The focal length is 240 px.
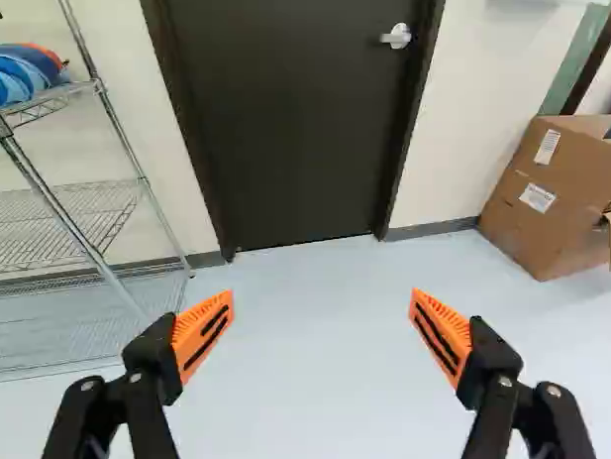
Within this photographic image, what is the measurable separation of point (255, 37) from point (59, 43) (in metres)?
0.634

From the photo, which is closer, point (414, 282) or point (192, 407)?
point (192, 407)

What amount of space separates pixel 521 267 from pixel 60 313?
2.306 meters

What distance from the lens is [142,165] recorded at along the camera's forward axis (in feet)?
3.303

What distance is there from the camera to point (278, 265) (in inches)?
50.18

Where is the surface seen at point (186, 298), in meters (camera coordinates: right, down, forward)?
(-0.558, 0.327, 1.116)

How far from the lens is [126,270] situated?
123.8 cm

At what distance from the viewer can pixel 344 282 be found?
117.5 cm

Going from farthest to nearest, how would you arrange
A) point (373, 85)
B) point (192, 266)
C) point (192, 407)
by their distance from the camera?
point (192, 266) > point (373, 85) > point (192, 407)

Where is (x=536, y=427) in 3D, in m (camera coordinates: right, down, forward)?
(0.101, 0.087, 0.091)

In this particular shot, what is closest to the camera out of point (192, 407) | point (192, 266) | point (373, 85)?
point (192, 407)

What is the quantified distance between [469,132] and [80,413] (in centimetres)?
149.8

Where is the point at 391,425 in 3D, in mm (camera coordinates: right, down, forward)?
(273, 624, 705)

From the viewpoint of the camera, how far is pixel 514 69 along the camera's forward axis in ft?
3.326

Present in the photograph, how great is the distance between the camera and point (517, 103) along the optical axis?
1.109 m

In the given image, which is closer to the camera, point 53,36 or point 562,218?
point 53,36

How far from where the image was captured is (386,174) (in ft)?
4.175

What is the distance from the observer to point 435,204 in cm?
138.8

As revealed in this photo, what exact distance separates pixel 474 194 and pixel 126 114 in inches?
69.28

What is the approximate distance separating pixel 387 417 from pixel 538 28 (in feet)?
5.251

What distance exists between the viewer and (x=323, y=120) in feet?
3.502

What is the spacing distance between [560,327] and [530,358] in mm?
269

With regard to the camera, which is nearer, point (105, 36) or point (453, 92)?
point (105, 36)
